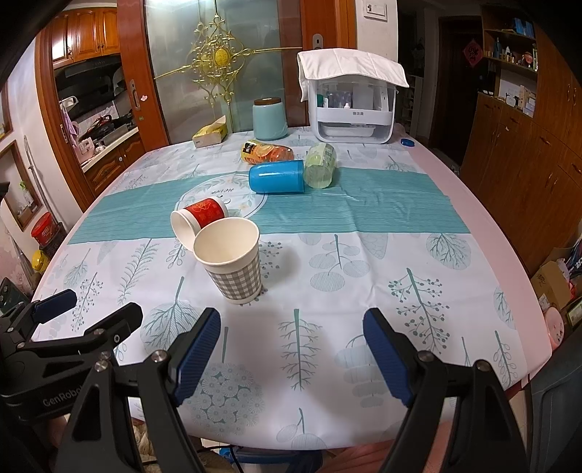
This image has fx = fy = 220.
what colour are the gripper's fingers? the gripper's fingers are black.
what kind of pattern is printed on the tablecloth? it has leafy plant and branch drawings on it.
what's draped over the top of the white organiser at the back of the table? a white cloth
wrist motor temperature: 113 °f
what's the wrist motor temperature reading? 113 °f
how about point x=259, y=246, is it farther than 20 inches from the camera no
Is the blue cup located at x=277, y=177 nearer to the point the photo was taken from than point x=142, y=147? yes
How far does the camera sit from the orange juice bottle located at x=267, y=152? about 18.0 inches
